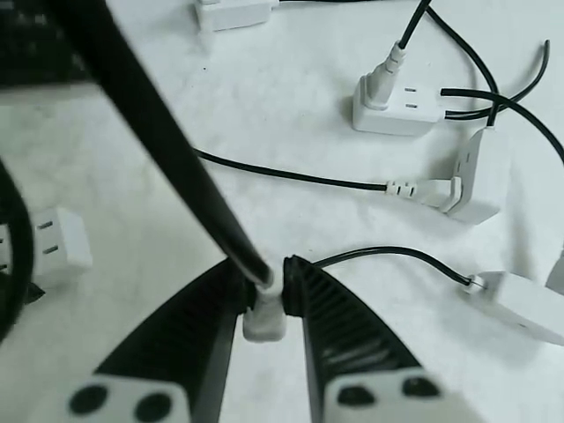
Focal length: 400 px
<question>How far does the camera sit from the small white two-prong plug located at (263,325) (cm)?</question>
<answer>approx. 13.2 cm</answer>
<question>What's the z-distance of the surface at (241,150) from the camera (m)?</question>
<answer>approx. 0.236 m</answer>
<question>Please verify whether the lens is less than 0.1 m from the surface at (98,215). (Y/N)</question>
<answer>N</answer>
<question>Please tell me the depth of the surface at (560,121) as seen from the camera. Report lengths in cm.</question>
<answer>approx. 26.1 cm</answer>
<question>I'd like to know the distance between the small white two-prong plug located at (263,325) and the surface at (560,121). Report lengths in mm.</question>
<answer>approx. 247 mm</answer>
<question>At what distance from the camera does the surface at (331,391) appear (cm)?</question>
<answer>approx. 7.6 cm</answer>
